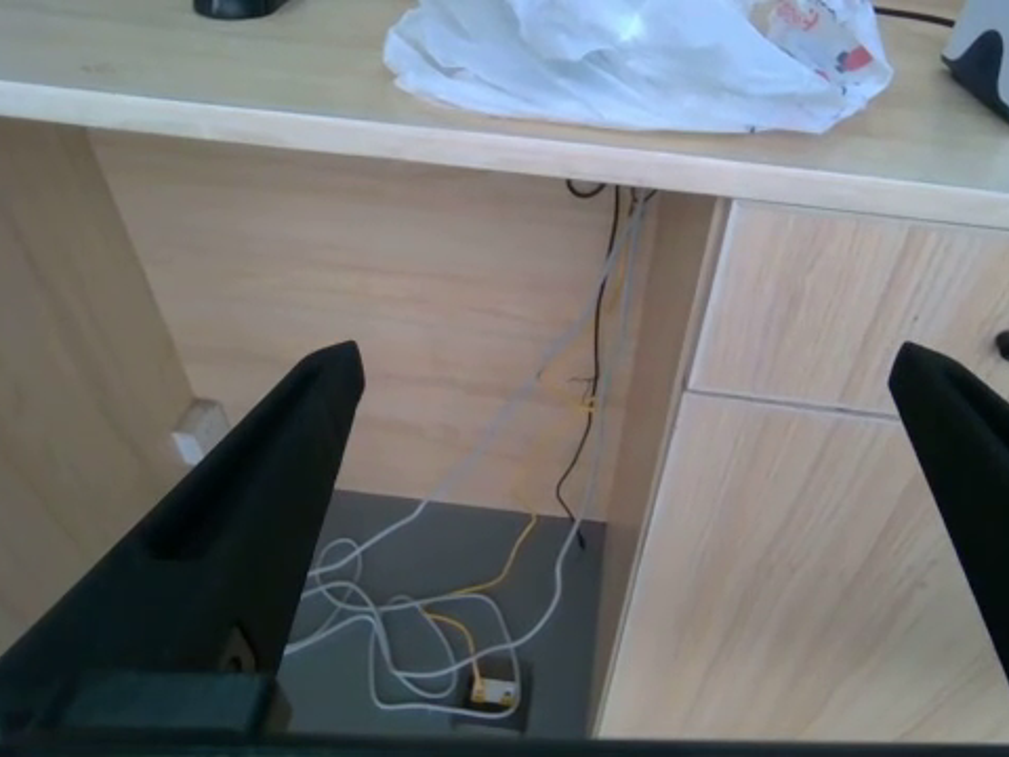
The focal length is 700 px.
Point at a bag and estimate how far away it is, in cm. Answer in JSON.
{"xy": [743, 66], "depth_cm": 27.4}
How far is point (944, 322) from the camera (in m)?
0.355
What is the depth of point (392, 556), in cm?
121.1
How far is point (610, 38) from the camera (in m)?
0.282
